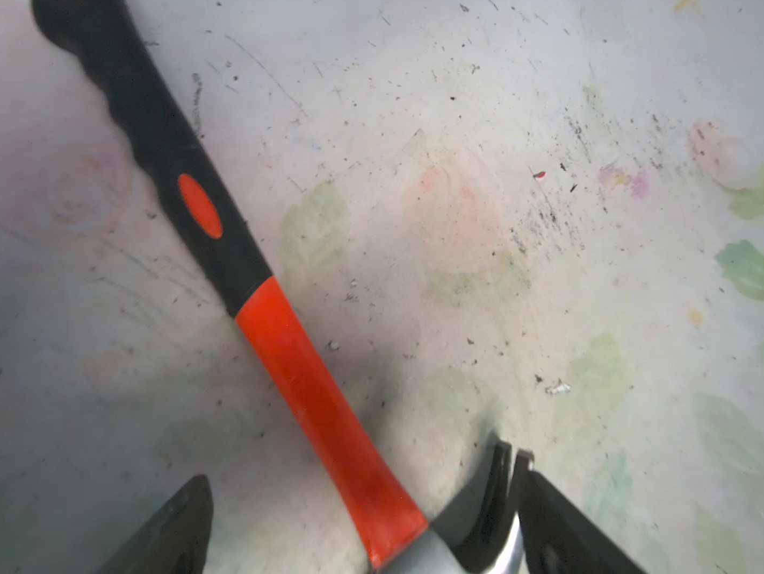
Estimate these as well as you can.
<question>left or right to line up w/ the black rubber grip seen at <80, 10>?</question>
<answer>left</answer>
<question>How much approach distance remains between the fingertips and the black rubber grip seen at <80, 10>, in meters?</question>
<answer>0.096</answer>
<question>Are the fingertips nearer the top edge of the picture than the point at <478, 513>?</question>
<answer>yes</answer>
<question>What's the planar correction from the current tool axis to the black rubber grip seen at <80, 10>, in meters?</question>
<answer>0.103 left, 0.109 up</answer>
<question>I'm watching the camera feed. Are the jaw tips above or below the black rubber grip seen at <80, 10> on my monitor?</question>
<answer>below</answer>
